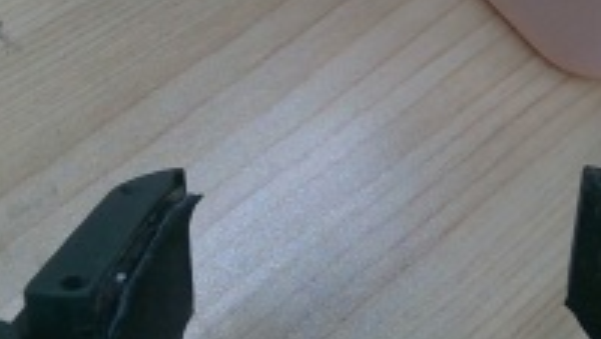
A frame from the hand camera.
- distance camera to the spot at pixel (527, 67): 0.170 meters
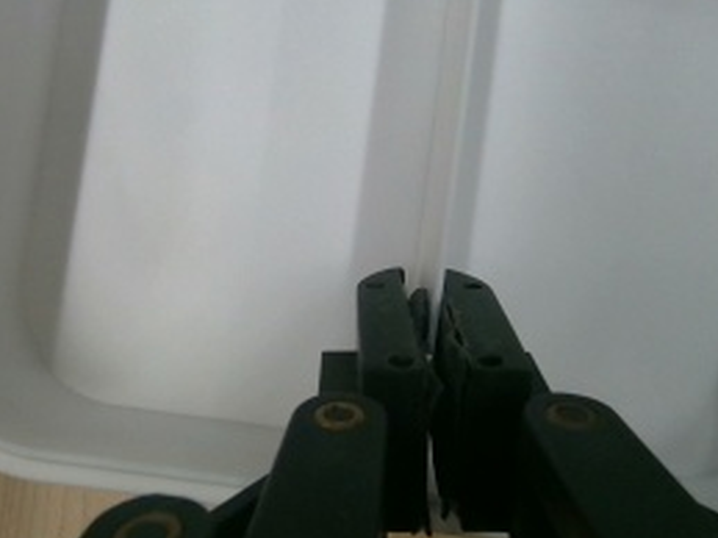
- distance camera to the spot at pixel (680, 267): 0.179 meters
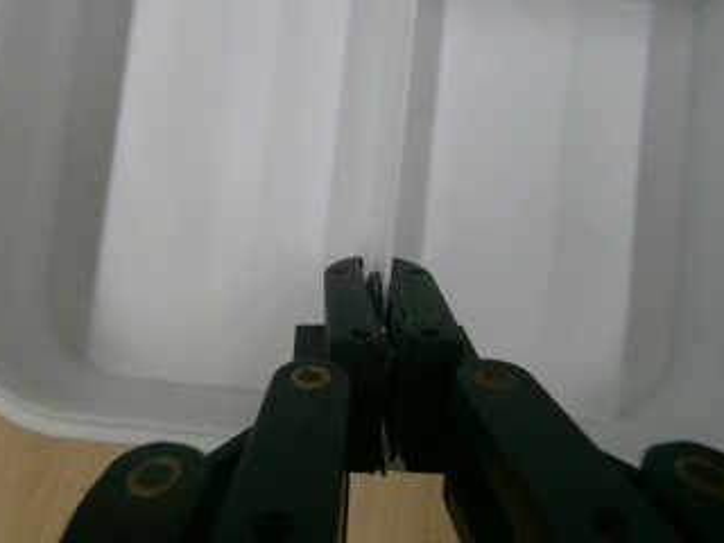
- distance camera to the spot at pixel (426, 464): 0.084 meters
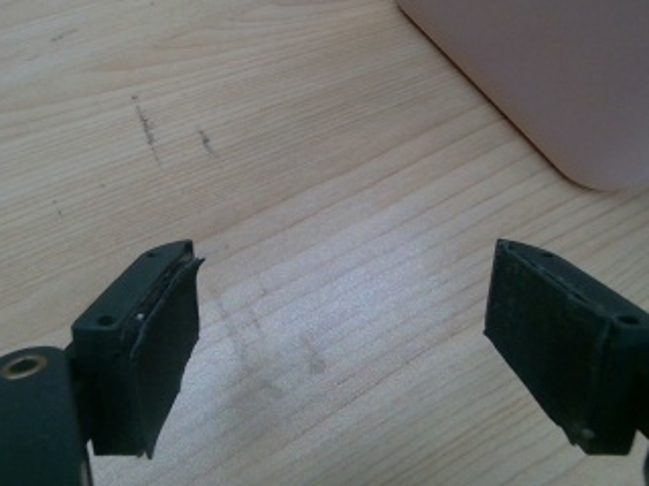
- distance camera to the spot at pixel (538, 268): 0.088 meters
